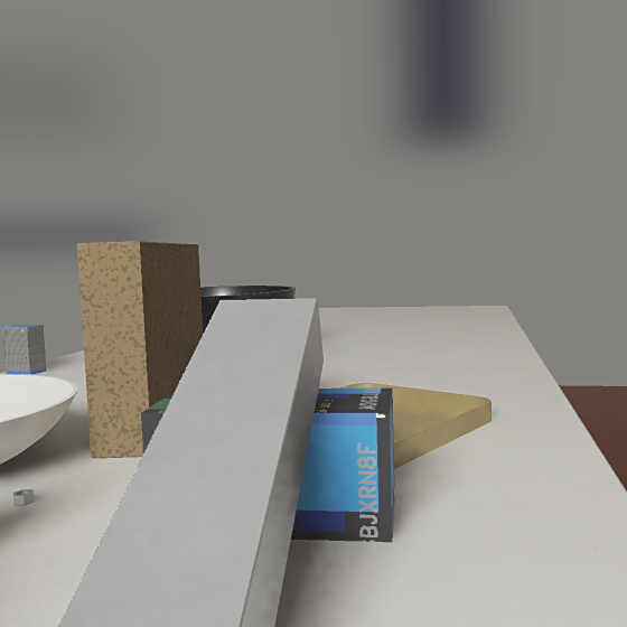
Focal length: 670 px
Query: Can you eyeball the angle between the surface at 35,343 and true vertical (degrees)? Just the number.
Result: 0
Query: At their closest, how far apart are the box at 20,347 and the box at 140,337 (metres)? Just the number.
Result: 0.185
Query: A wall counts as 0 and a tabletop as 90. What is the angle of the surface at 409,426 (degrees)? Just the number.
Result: 90
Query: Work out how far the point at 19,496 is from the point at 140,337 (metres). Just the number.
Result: 0.112
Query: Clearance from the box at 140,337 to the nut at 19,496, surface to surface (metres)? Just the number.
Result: 0.065
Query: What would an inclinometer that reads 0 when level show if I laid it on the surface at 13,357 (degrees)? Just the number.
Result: 90
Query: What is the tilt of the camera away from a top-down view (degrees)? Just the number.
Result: 85
